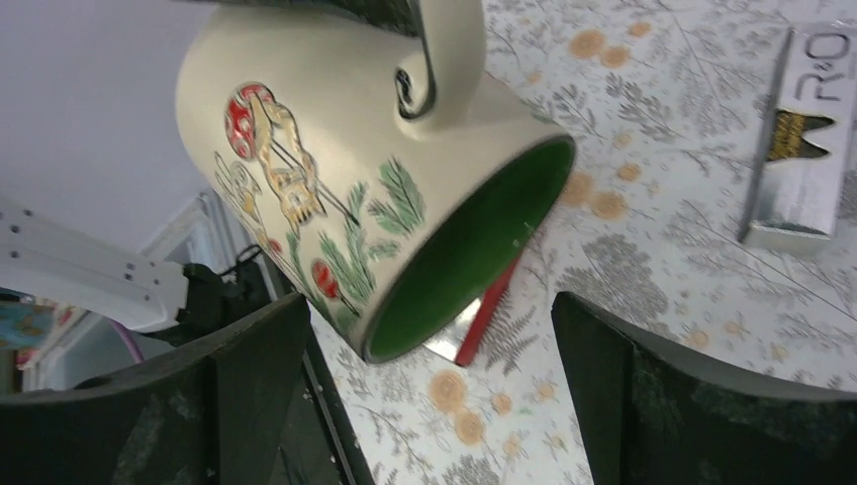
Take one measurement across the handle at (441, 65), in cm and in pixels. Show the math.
Actual size ~ 2.0 cm
Opposite edges: (399, 65), (484, 65)
Size in the image = 484 - 399 = 85 px
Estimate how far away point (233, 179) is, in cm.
13.5
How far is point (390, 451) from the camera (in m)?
0.439
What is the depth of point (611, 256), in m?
0.404
